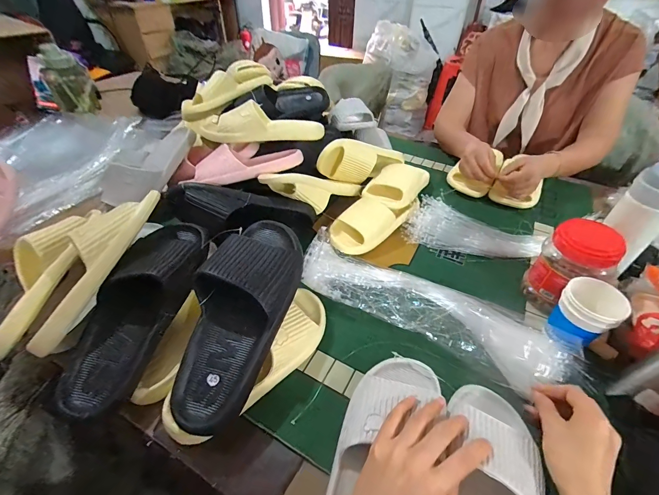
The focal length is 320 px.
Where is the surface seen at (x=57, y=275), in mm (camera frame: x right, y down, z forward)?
(-401, 41, 473)

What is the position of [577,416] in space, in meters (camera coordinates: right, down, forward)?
(0.267, 0.182, 0.345)

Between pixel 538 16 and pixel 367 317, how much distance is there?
0.888 meters

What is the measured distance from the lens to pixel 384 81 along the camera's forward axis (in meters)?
1.492

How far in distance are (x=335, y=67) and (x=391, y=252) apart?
100.1cm

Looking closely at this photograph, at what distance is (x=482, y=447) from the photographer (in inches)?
12.59

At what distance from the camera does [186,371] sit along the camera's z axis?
376mm

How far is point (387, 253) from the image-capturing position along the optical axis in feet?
2.052

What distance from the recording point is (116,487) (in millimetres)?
619

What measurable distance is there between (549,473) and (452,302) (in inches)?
8.94

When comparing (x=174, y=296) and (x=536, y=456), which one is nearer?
(x=536, y=456)

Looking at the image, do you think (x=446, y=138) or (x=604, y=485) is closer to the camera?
(x=604, y=485)

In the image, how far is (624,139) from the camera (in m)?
1.071

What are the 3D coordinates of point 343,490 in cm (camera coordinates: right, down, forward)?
(1.5, 24.7, 32.5)

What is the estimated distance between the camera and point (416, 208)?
27.21 inches

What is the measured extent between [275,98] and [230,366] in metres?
0.659

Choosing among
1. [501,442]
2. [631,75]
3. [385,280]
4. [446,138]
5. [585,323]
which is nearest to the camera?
[501,442]

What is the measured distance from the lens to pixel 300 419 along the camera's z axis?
0.396 m

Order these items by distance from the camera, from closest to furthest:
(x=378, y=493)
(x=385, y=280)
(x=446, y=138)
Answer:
(x=378, y=493)
(x=385, y=280)
(x=446, y=138)

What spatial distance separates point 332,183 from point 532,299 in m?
0.419

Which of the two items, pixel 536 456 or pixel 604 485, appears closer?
pixel 604 485

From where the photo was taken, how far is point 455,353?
0.450 metres

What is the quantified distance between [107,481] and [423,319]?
0.664 m
